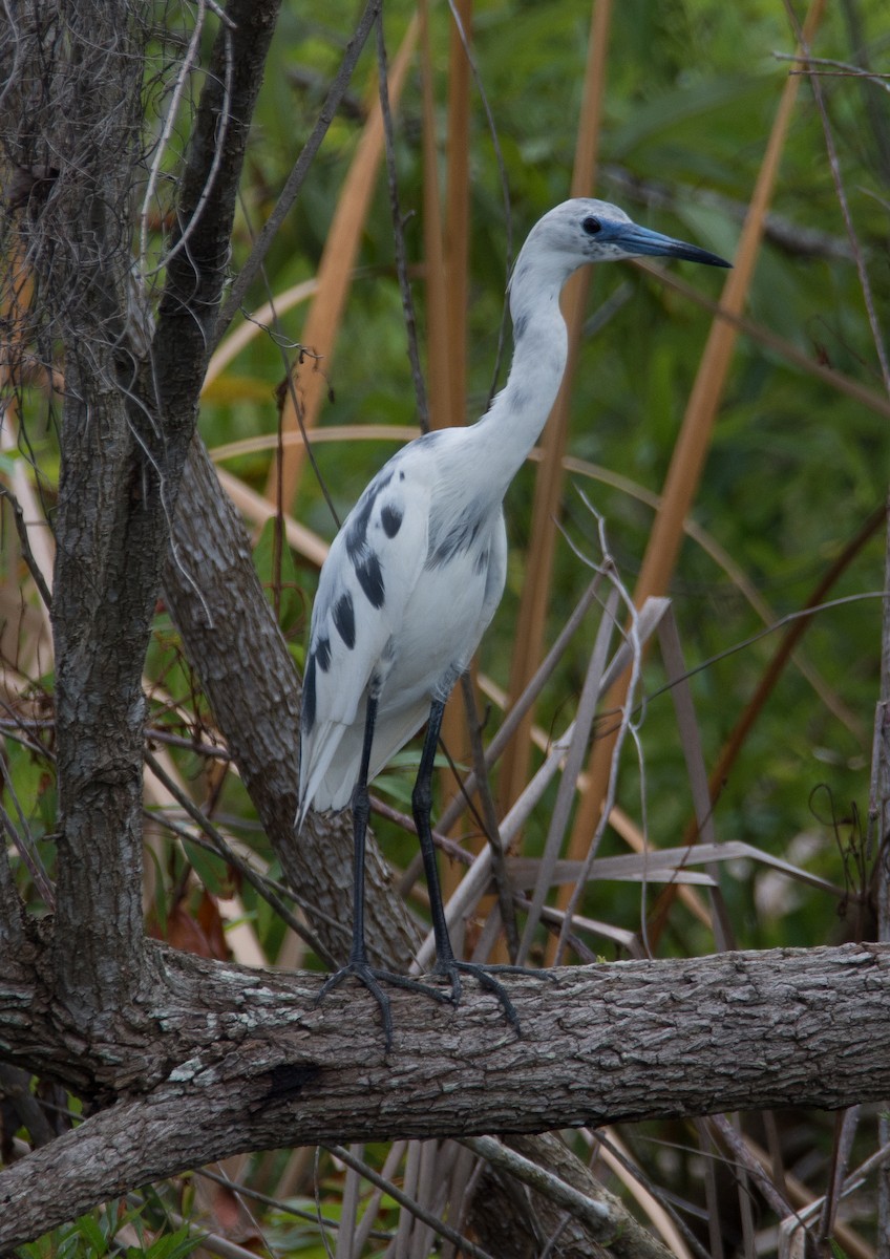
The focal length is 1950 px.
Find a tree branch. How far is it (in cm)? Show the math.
Location: (266, 712)
Edges: (194, 441), (383, 962)
Size in the image = sqrt((383 - 194)^2 + (962 - 441)^2) = 554 px
Actual size: about 34.0 cm
Distance = focal length * actual size / size in the image = 1950 * 34.0 / 554 = 119.7 cm
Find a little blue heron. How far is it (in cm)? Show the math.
Location: (436, 575)
Edges: (322, 990), (568, 204)
Size in the image = sqrt((568 - 322)^2 + (990 - 204)^2) = 824 px
Actual size: about 49.5 cm
Distance = focal length * actual size / size in the image = 1950 * 49.5 / 824 = 117.1 cm
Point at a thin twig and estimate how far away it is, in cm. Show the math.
Location: (399, 233)
Edges: (380, 18), (422, 429)
Size in the image = sqrt((422 - 380)^2 + (429 - 18)^2) = 413 px
Actual size: about 22.9 cm
Distance = focal length * actual size / size in the image = 1950 * 22.9 / 413 = 108.1 cm
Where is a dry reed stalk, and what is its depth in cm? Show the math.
Location: (334, 282)
Edges: (273, 502), (414, 18)
Size in the image = sqrt((414 - 273)^2 + (502 - 18)^2) = 504 px
Actual size: about 36.6 cm
Distance = focal length * actual size / size in the image = 1950 * 36.6 / 504 = 141.6 cm
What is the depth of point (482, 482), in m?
1.16
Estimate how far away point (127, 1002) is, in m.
0.95
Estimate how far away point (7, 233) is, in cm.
88.7
